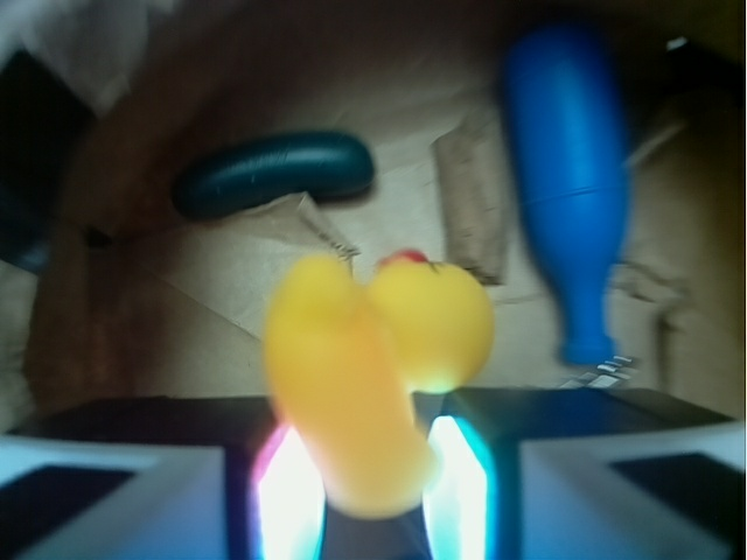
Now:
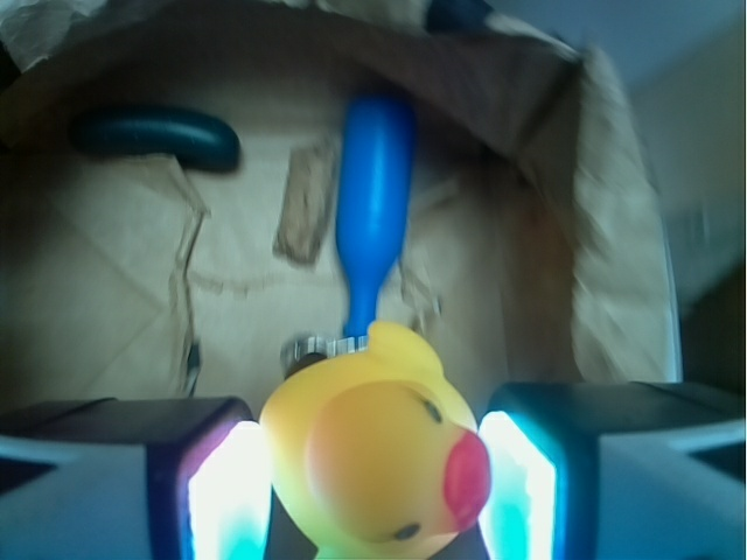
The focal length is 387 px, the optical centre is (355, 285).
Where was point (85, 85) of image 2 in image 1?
[179, 136]
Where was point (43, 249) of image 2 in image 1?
[178, 343]
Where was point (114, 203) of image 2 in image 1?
[245, 269]
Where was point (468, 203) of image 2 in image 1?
[678, 145]
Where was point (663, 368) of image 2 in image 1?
out of view
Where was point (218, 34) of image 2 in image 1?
[324, 17]
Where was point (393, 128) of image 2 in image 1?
[579, 68]
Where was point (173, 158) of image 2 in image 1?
[303, 194]
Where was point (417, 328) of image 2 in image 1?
[664, 329]
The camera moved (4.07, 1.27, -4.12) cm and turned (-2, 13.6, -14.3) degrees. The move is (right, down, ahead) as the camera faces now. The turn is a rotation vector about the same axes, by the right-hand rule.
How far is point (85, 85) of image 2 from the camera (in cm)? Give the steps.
In image 1: (179, 136)
Lens distortion: too large to triangulate
Depth by eye ≈ 14.9 cm
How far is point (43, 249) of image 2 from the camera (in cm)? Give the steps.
In image 1: (178, 343)
Lens distortion: too large to triangulate
Depth by eye ≈ 17.0 cm
